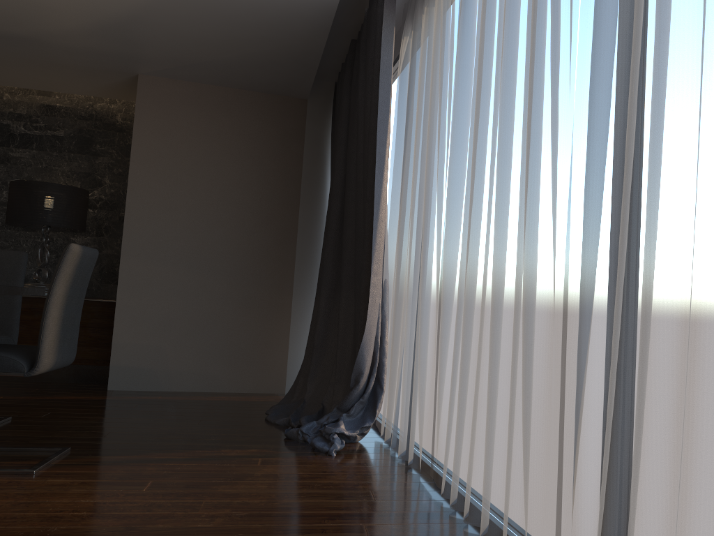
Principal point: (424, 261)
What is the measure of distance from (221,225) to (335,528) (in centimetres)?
342

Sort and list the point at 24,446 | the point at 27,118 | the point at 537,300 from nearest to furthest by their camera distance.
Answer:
1. the point at 537,300
2. the point at 24,446
3. the point at 27,118

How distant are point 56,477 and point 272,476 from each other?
854mm

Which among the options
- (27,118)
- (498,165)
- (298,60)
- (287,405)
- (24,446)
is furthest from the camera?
(27,118)

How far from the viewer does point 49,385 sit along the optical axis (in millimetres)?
4763

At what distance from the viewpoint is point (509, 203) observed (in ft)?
6.95

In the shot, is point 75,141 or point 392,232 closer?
point 392,232

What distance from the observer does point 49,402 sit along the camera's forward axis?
4.09 metres

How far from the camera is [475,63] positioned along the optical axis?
254 centimetres

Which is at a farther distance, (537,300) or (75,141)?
(75,141)

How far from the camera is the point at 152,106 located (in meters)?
4.92

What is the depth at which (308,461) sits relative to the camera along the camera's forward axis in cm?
299

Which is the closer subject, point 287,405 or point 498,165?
point 498,165

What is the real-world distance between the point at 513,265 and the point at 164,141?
3.84 metres

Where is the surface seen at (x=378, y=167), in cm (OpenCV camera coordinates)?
(-25, -52, 339)

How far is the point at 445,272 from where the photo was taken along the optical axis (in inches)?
102

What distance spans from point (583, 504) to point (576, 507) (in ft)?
0.07

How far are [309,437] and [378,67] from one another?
212 cm

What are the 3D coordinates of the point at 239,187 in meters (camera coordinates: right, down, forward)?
(-1.53, -0.62, 5.07)

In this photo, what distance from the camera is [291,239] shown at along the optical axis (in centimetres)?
517

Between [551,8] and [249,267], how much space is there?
12.3ft

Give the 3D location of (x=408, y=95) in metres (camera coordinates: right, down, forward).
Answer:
(-0.09, -0.94, 3.47)

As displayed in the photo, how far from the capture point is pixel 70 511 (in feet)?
7.01
